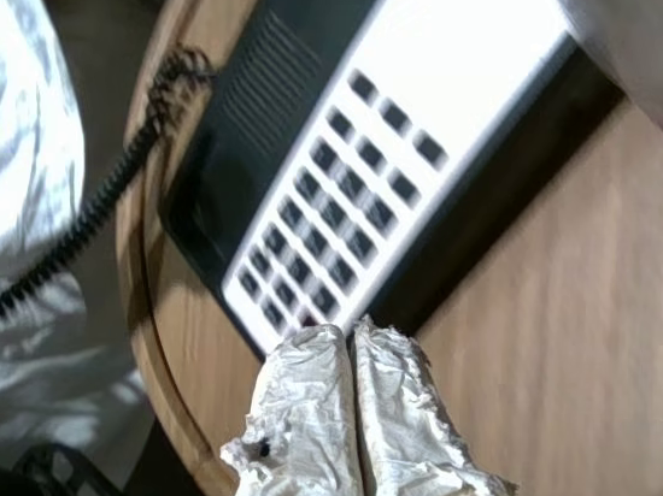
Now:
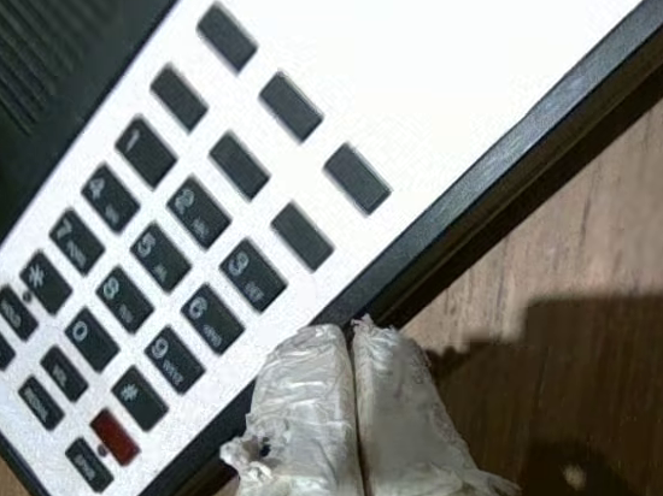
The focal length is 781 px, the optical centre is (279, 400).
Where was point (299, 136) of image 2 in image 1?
[398, 129]
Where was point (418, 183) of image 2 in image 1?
[459, 148]
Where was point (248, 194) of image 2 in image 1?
[374, 168]
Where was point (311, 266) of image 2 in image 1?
[410, 206]
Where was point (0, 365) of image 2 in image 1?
[252, 296]
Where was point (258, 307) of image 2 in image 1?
[383, 234]
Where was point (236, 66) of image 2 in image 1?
[366, 100]
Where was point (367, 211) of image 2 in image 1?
[436, 168]
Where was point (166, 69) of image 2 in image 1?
[332, 108]
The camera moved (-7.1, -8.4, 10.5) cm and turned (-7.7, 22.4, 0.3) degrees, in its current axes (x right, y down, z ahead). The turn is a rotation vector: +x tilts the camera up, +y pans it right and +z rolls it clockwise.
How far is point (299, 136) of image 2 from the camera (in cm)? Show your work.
In image 1: (398, 129)
Lens distortion: small
With the camera's turn undone = (398, 129) rotated by (7.7, -22.4, -0.3) degrees = (84, -2)
Shift in x = 84 − 299 = -215 px
Pixels from centre = 84 − 279 = -195 px
Depth = (focal length × move right − pixels from centre × move ahead) / shift = (781 × (-7.1) − (-195) × 10.5) / (-215) = (-5545.1 − (-2047.5)) / (-215) = -3497.6 / (-215) = 16.3 cm
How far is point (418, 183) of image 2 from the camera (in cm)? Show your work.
In image 1: (459, 148)
Lens distortion: small
With the camera's turn undone = (459, 148) rotated by (7.7, -22.4, -0.3) degrees = (149, 29)
Shift in x = 149 − 418 = -269 px
Pixels from centre = 149 − 279 = -130 px
Depth = (focal length × move right − pixels from centre × move ahead) / shift = (781 × (-7.1) − (-130) × 10.5) / (-269) = (-5545.1 − (-1365)) / (-269) = -4180.1 / (-269) = 15.5 cm
